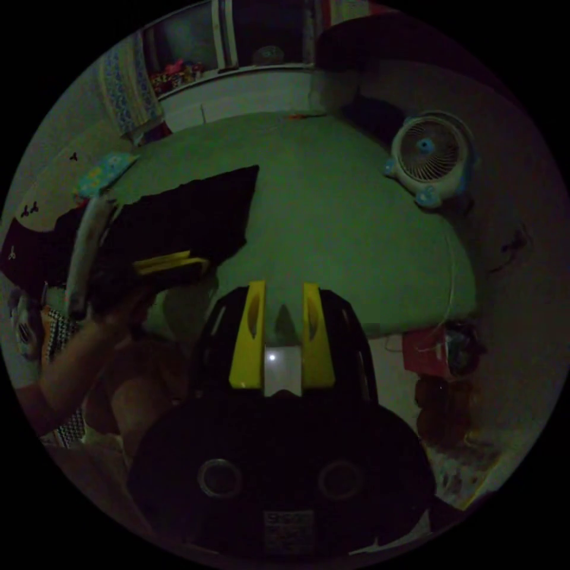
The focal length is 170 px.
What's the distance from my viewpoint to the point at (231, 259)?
20.0 in
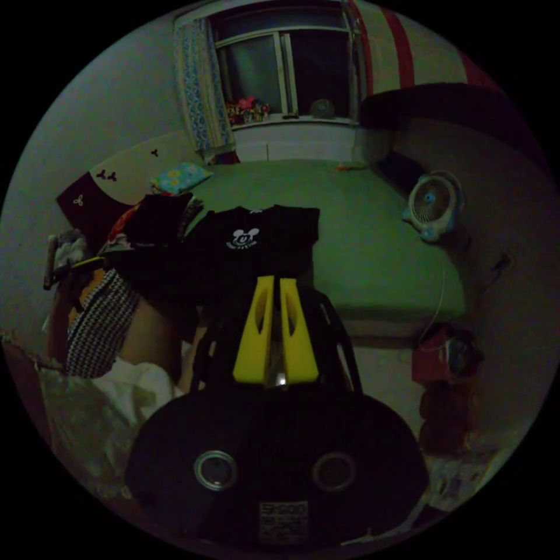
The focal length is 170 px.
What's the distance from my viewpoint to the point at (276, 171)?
69.8 in
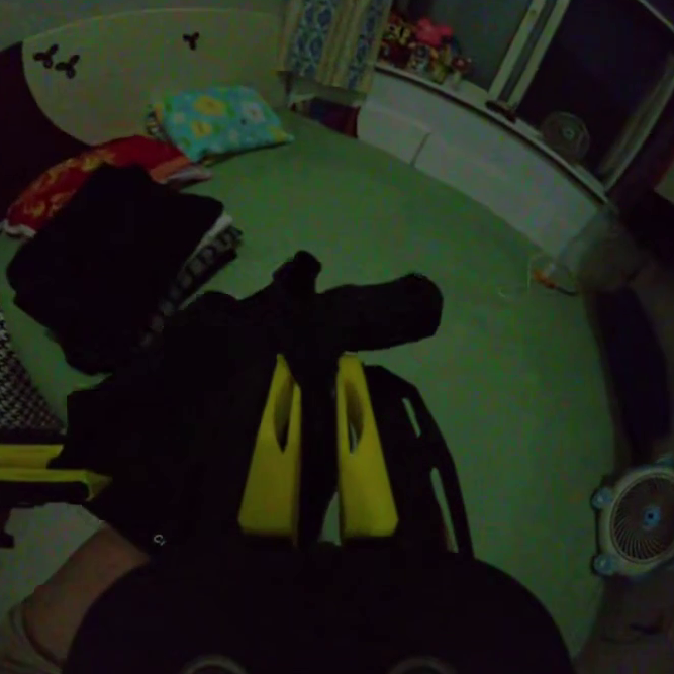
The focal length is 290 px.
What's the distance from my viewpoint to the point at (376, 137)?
77.4 in
